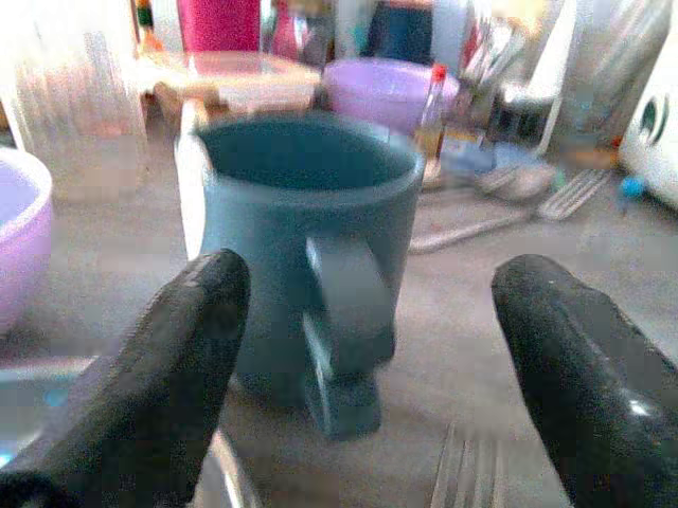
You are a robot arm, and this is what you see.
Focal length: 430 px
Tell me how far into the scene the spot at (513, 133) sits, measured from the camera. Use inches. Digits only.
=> 16.2
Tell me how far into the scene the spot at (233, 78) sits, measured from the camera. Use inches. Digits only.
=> 12.7
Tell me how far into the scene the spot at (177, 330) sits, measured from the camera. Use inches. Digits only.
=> 2.6
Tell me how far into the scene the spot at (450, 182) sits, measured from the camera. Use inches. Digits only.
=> 12.4
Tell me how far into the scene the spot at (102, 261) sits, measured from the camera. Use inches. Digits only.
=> 8.2
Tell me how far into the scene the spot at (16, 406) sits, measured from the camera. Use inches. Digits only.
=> 4.3
